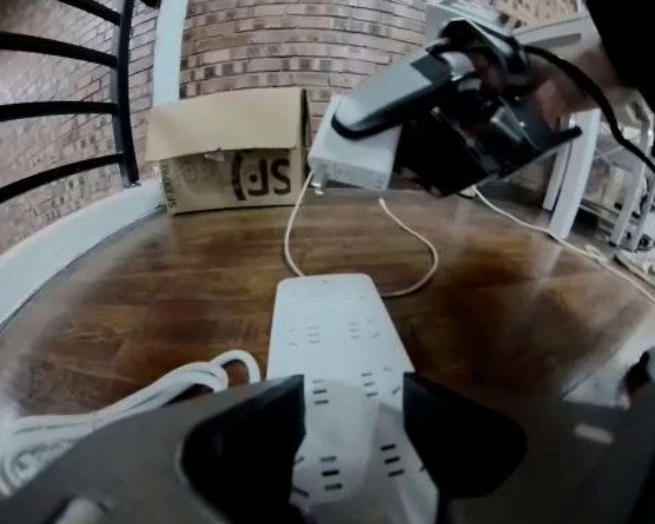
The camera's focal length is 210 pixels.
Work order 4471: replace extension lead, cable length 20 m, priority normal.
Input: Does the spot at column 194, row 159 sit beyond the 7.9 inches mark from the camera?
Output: yes
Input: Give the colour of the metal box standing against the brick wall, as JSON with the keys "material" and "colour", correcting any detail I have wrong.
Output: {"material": "cardboard, not metal", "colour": "brown"}
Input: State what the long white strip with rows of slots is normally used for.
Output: Powering several plugged-in devices
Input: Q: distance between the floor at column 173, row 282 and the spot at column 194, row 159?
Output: roughly 15.7 inches
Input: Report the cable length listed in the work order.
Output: 20 m
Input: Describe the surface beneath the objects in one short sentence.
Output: They are on a glossy brown wooden floor.
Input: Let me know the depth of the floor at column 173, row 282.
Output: roughly 8.4 inches
